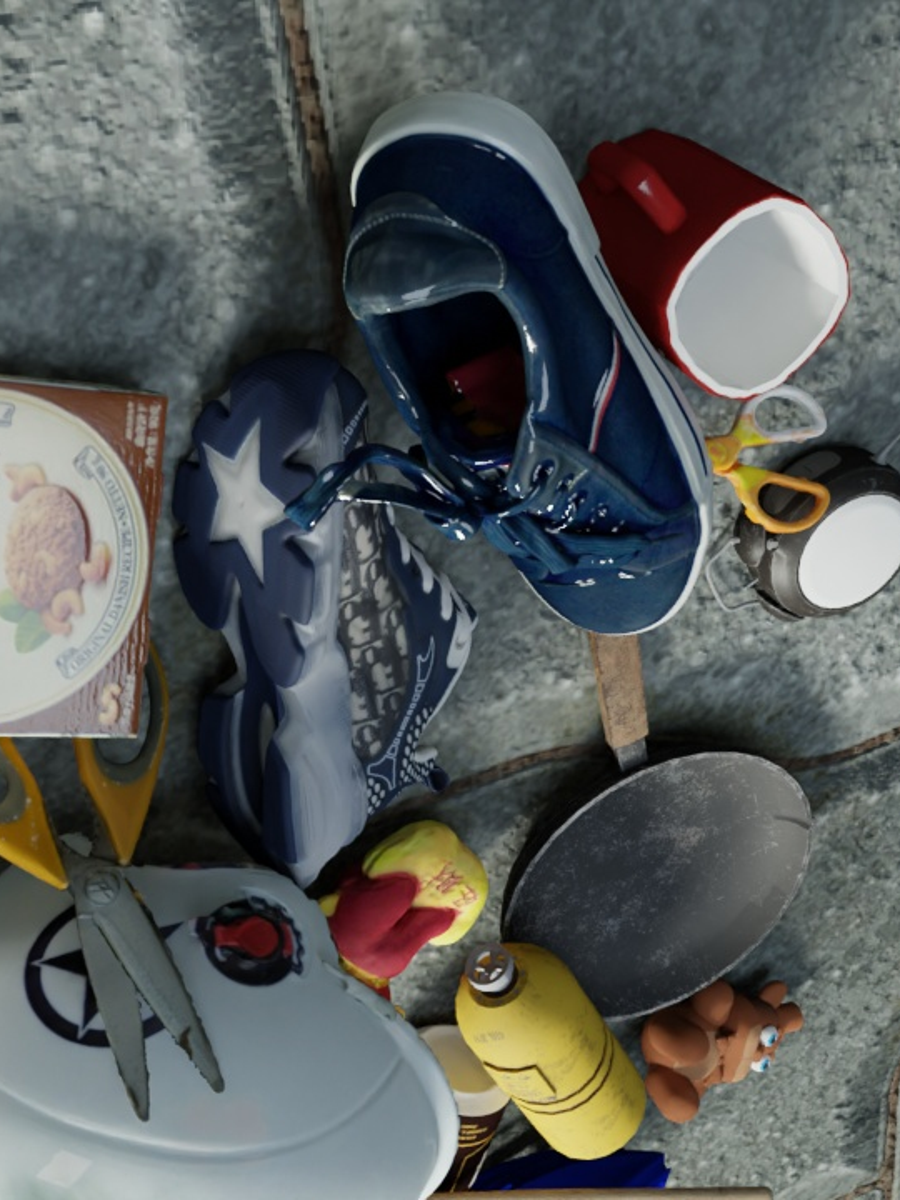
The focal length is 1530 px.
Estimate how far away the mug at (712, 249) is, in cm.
64.2
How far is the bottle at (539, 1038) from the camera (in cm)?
86.2
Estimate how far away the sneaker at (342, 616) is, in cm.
70.2
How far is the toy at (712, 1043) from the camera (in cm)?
99.9
